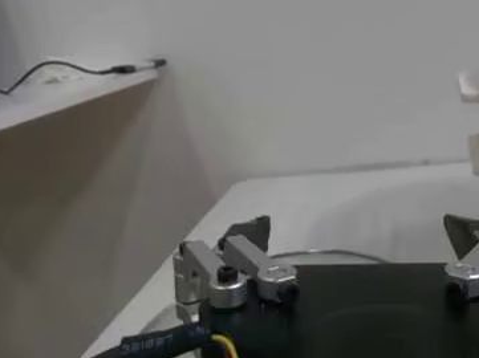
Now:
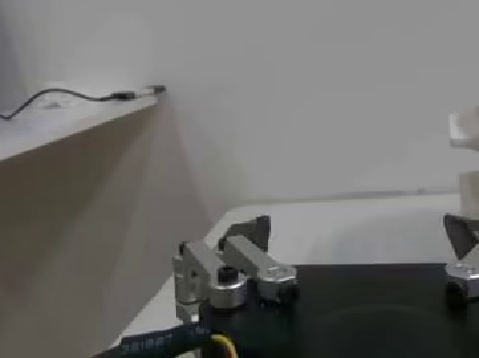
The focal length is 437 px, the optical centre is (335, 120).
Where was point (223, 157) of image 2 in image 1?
[226, 130]
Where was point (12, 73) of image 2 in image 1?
[10, 49]
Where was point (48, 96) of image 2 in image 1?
[46, 68]
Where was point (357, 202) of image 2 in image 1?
[362, 173]
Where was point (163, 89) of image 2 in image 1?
[164, 63]
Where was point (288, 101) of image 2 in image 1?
[291, 72]
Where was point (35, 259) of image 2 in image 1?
[40, 236]
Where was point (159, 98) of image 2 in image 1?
[160, 72]
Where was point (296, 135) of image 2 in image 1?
[299, 107]
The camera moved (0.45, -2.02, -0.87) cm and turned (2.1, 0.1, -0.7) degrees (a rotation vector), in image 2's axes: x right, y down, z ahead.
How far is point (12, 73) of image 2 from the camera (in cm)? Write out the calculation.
Same point in image 1: (10, 49)
Lens distortion: too large to triangulate
Depth by eye ≈ 76.9 cm
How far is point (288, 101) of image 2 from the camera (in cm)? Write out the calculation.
Same point in image 1: (291, 72)
Lens distortion: small
Corrected for the turn = (291, 72) rotated by (-2.1, -0.1, 0.7) degrees = (291, 88)
Shift in y = 88 − 101 = -13 px
Pixels from centre = 88 − 120 = -32 px
Depth = (focal length × move down − pixels from centre × move ahead) ÷ shift = (437 × (-2.02) − (-32) × (-0.87)) ÷ (-13) = (-882.74 − 27.84) ÷ (-13) = -910.58 ÷ (-13) = 70.0 cm
